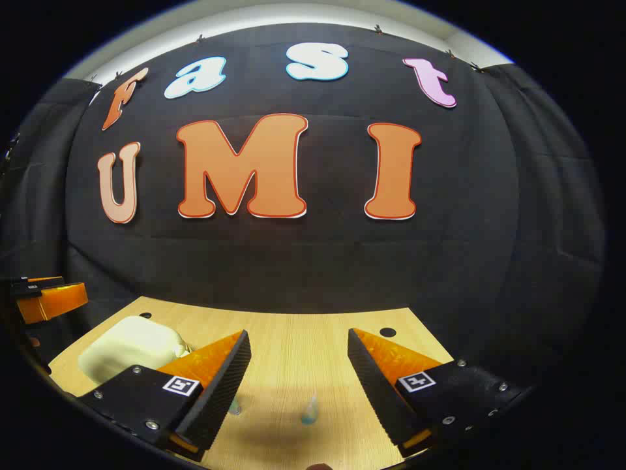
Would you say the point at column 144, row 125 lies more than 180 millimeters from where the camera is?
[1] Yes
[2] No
1
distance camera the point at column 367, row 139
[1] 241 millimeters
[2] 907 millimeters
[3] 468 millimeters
3
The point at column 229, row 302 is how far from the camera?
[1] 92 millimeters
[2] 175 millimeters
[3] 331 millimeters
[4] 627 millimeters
4
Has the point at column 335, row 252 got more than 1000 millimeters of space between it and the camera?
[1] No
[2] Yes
1
